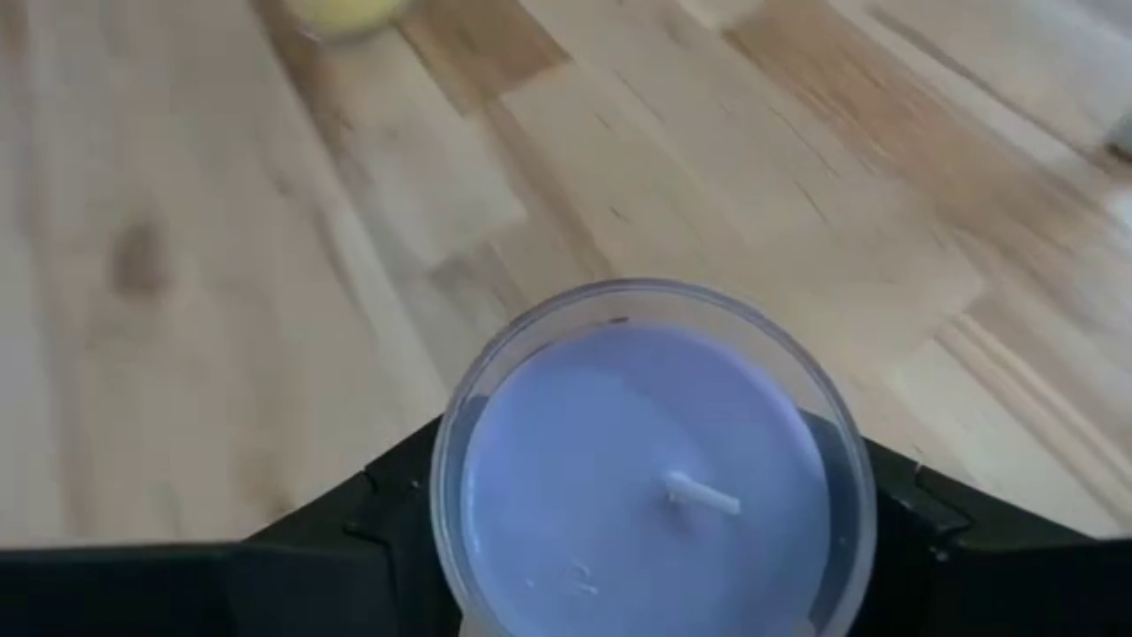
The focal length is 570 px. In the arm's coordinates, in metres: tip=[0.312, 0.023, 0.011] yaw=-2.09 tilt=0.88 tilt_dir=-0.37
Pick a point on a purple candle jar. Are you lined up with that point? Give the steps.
Purple candle jar: at (651, 464)
Going straight down, the gripper lands at: (629, 418)
Offset right in the picture ≈ 0.005 m
Offset up in the picture ≈ -0.018 m
Picture right, in the arm's axes = (cos(yaw), sin(yaw)) = (cos(-2.09), sin(-2.09)) = (-0.496, -0.868)
Picture up, in the arm's axes = (-sin(yaw), cos(yaw)) = (0.868, -0.496)
Move = offset right · picture right + offset up · picture up = 0.005 · (-0.496, -0.868) + (-0.018) · (0.868, -0.496) = (-0.018, 0.005) m
Target = tip + move = (0.312, 0.023) + (-0.018, 0.005) = (0.294, 0.028) m
Length of the move = √((-0.018)² + 0.005²) = 0.019 m
Lined up (within 0.02 m)? 0.019 < 0.02, so yes
